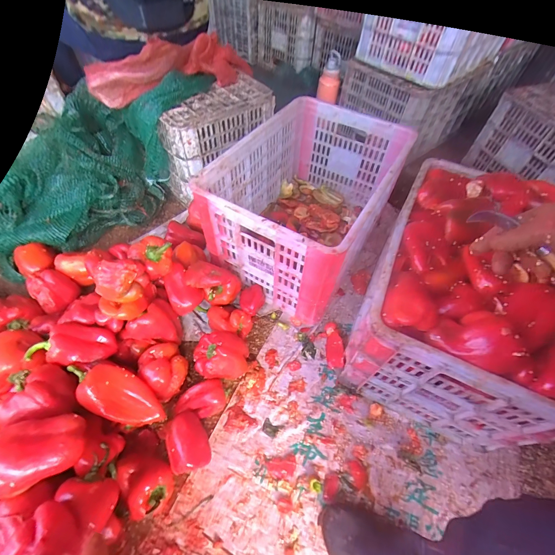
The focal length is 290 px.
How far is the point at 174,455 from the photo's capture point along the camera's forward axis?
0.528 metres

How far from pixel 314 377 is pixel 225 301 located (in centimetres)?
27.6

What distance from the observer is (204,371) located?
2.001 feet

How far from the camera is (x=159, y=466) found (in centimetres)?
53.6

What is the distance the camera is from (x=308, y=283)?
0.619 m

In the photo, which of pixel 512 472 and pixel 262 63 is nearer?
pixel 512 472

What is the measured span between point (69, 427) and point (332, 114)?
920mm

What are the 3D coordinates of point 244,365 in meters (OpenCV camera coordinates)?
(-0.071, 0.190, 0.635)

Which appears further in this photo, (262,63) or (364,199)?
(262,63)

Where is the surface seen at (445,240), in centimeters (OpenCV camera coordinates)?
(30.7, -6.8, 53.7)

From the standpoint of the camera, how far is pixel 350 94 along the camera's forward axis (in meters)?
1.092

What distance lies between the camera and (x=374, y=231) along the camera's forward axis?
944mm

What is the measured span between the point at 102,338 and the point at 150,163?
1.818 feet

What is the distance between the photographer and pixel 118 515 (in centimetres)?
48.6

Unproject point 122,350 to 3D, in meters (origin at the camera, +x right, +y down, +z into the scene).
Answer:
(-0.322, 0.152, 0.611)

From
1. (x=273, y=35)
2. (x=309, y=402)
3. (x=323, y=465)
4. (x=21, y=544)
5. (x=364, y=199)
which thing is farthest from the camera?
(x=273, y=35)

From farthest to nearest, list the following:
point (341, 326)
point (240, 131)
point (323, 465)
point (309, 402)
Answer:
point (240, 131) → point (341, 326) → point (309, 402) → point (323, 465)

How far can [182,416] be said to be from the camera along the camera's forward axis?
565mm

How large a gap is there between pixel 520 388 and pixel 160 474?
1.921ft

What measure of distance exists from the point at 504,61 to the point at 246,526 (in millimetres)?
1960

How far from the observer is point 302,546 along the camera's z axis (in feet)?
1.667

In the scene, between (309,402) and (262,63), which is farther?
(262,63)

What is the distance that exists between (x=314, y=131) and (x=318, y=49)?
55.6cm
